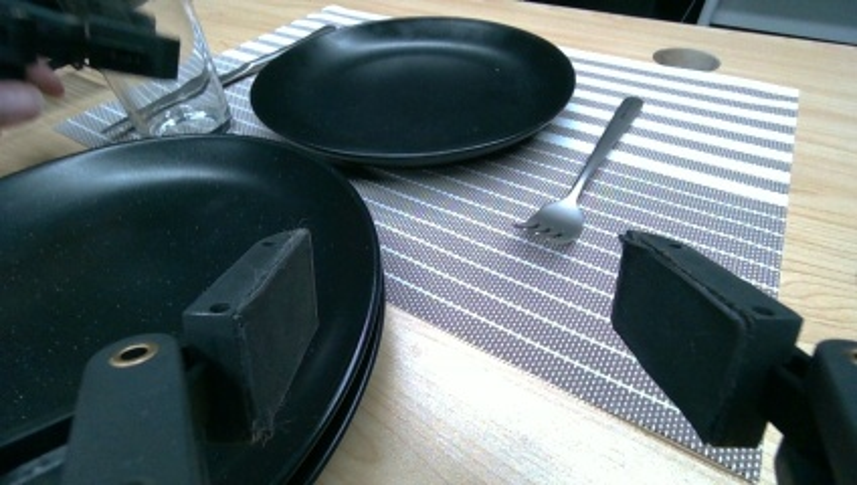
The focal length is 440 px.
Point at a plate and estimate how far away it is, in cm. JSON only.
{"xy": [421, 91], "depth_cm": 31.1}
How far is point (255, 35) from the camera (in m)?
0.436
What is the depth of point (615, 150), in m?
0.262
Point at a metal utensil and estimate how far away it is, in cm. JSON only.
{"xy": [554, 223], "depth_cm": 21.7}
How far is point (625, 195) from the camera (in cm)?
23.3
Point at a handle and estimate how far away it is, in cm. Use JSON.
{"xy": [629, 108], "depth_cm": 29.1}
